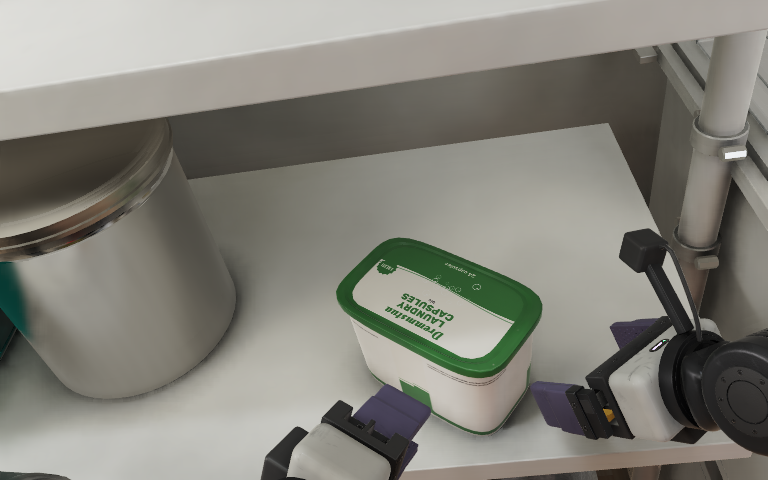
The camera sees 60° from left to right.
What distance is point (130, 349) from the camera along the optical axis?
68.0 cm

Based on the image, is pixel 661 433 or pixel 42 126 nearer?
pixel 42 126

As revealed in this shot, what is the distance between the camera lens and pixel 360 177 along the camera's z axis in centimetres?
95.5

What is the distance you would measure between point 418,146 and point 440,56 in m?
0.822

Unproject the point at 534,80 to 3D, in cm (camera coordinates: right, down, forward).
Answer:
(24.1, -25.6, 106.9)

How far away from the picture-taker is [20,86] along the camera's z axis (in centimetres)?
34.5

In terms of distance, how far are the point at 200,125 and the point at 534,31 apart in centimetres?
88.6

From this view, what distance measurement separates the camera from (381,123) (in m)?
1.121

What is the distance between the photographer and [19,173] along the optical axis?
620mm

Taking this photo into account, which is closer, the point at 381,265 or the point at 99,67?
the point at 99,67

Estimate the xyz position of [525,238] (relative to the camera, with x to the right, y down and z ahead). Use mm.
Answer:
(172, -2, 812)

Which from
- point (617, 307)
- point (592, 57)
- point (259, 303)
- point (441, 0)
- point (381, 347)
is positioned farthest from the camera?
point (592, 57)

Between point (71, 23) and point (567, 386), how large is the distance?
0.429 meters

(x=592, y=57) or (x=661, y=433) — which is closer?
(x=661, y=433)

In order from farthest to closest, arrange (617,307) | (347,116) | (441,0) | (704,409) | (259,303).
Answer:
(347,116) > (259,303) > (617,307) > (704,409) > (441,0)

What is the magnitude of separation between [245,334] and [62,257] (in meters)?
0.237

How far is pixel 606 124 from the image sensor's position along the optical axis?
95.6cm

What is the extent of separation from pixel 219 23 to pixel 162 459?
1.540 ft

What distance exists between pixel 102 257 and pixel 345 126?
589 mm

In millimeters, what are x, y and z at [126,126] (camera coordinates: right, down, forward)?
(-253, -112, 656)

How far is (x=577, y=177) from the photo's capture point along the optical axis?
880 millimetres

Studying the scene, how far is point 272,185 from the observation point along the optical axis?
0.975m

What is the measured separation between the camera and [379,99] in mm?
1090
